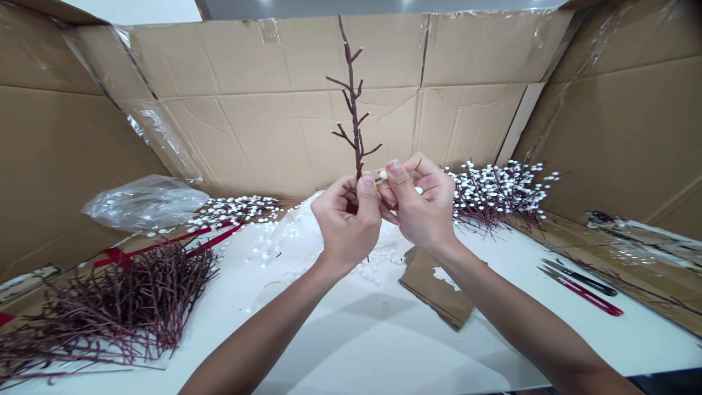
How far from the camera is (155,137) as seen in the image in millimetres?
507

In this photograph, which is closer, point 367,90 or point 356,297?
point 356,297

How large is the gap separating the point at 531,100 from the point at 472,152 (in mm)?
231

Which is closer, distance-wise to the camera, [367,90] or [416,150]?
[367,90]

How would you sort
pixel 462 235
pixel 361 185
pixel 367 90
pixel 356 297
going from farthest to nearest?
pixel 367 90, pixel 462 235, pixel 356 297, pixel 361 185

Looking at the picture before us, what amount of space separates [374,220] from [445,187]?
70 millimetres

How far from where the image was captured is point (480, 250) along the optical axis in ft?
1.306

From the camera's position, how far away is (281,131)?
21.41 inches

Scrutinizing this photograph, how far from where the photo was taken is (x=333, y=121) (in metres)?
0.537

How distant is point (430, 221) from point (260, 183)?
2.121ft

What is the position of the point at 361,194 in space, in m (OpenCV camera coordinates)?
(0.003, -0.001, 0.145)

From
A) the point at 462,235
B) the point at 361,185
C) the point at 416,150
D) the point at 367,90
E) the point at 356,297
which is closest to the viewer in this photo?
the point at 361,185

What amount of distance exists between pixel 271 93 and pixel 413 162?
535 millimetres

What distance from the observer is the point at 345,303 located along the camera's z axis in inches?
11.30

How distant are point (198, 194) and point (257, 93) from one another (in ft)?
1.375

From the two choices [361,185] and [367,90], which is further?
[367,90]

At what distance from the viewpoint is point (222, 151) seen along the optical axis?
566 mm

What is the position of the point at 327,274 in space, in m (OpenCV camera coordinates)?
(-0.025, 0.090, 0.151)

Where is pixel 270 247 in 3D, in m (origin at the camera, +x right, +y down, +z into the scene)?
(-0.208, 0.166, 0.424)

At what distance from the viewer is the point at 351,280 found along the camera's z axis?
1.079 ft

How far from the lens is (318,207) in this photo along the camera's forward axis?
5.50 inches

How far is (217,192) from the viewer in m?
0.652

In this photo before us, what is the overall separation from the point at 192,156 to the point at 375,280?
0.712 m
